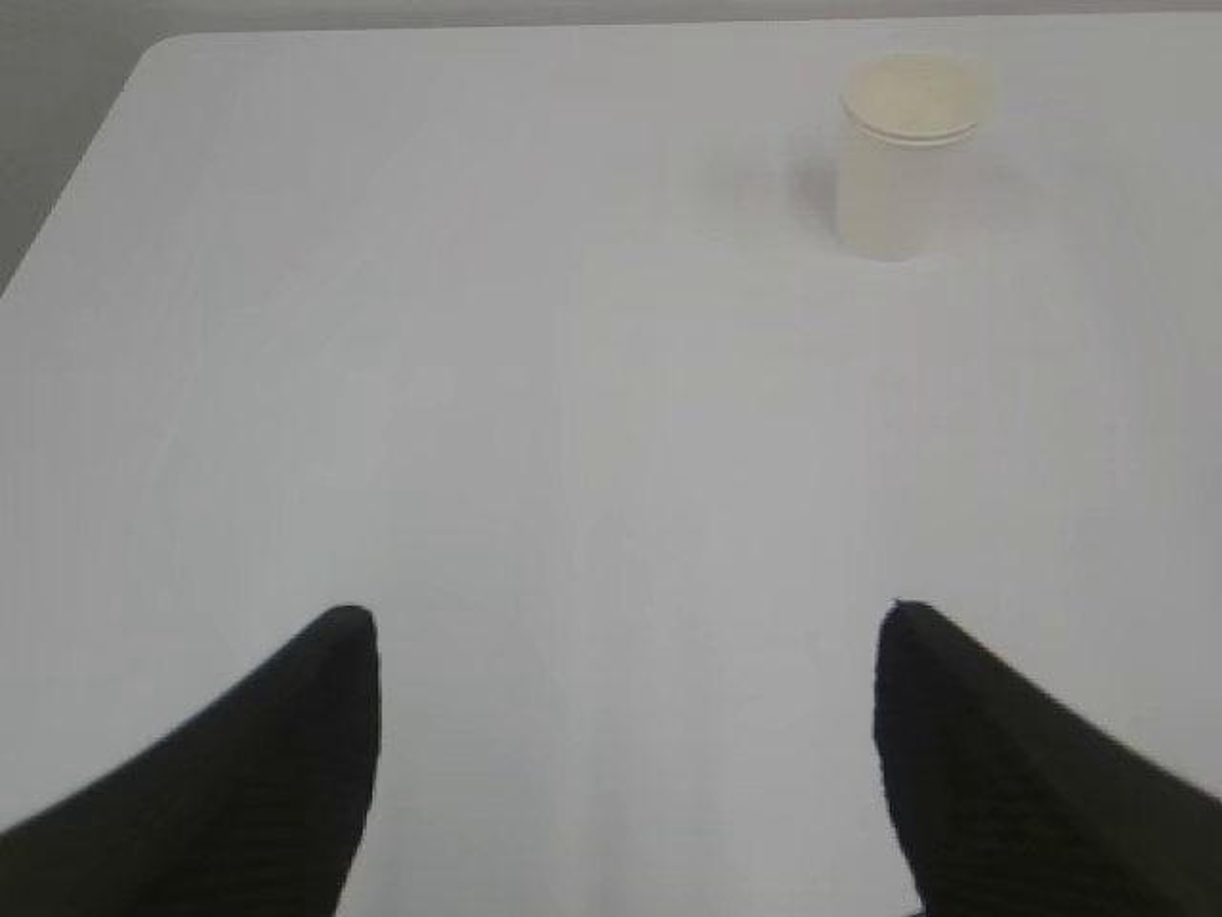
The object referred to as the paper cup at 913,104 is roughly 10 cm long.
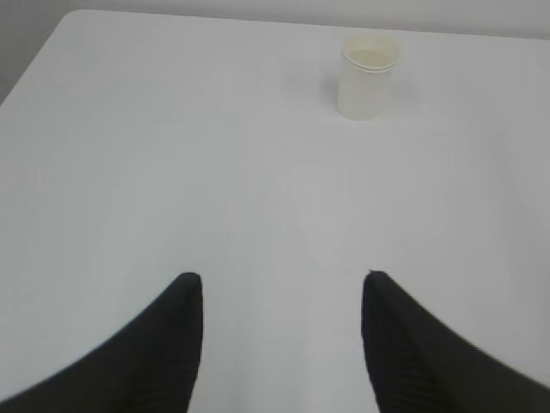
The object referred to as the cup at 369,53 is roughly 10 cm long.
